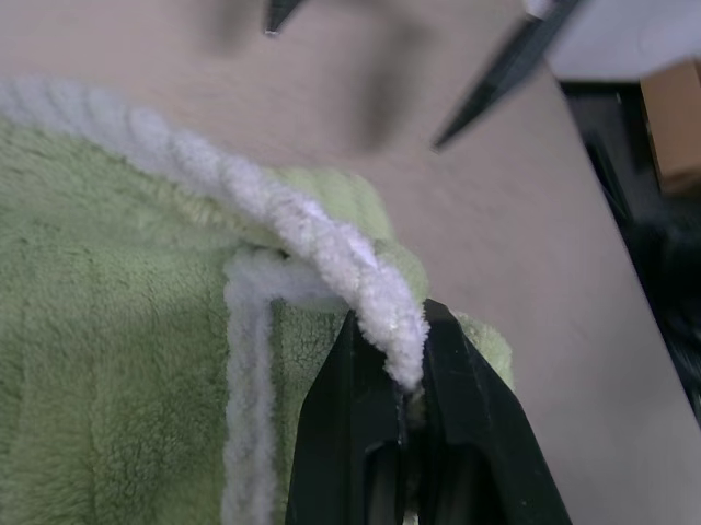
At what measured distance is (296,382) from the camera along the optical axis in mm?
91

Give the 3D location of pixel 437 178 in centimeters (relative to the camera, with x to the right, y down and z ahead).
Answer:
(3.8, -3.7, 19.0)

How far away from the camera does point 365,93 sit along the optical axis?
0.19m

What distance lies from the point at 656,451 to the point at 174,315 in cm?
20.6

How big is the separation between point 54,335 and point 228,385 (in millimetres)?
37

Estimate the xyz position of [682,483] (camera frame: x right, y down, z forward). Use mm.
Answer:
(143, 95, 184)

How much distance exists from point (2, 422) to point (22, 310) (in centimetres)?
2.2

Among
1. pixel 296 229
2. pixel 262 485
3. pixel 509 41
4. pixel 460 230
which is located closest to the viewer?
pixel 296 229

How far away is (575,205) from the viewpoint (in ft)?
0.70

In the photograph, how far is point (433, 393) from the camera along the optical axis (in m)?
0.06

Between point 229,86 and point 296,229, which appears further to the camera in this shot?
point 229,86

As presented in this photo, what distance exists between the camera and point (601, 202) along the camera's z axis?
0.22m

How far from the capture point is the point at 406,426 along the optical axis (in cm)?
6.4

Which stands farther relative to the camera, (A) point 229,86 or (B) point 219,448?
(A) point 229,86

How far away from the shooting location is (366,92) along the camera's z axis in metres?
0.19

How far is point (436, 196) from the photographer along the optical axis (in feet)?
0.61

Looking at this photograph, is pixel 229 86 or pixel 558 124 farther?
pixel 558 124

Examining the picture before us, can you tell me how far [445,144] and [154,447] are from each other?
0.417 ft

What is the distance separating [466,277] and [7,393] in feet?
0.50

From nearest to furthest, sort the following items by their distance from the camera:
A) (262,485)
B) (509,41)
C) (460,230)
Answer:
(262,485) → (509,41) → (460,230)

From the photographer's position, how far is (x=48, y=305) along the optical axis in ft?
0.29

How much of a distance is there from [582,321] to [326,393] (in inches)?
6.67

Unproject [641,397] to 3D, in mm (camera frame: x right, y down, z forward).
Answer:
(130, 60, 191)
